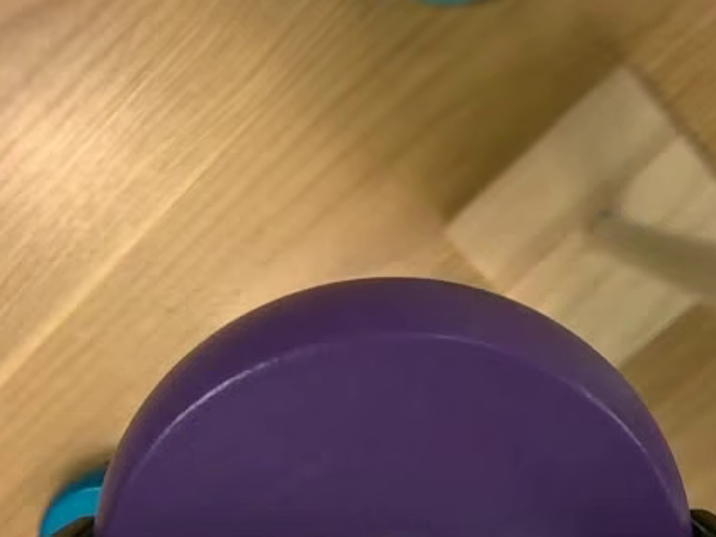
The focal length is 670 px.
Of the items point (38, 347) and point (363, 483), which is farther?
point (38, 347)

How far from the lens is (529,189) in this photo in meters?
0.236

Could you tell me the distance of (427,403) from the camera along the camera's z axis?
71mm

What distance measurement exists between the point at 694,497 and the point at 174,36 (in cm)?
28.2

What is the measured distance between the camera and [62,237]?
26.5cm

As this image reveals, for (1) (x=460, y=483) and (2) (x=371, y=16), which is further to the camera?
(2) (x=371, y=16)

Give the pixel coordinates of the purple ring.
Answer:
(393,376)

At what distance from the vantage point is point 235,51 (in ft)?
0.823

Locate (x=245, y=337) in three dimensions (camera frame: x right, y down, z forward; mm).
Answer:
(-13, 8, 78)

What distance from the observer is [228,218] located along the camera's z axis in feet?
0.859

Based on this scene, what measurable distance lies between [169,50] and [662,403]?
0.784 ft

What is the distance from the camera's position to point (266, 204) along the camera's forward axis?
0.855 feet

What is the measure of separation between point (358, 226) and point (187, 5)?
0.331ft

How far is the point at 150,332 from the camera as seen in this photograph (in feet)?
0.889

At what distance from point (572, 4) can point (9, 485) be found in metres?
0.300

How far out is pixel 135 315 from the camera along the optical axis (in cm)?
27.0

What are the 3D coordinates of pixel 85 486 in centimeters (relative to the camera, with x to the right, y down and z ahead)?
(-11.1, 8.9, 26.9)

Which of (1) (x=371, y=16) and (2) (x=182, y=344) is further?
(2) (x=182, y=344)
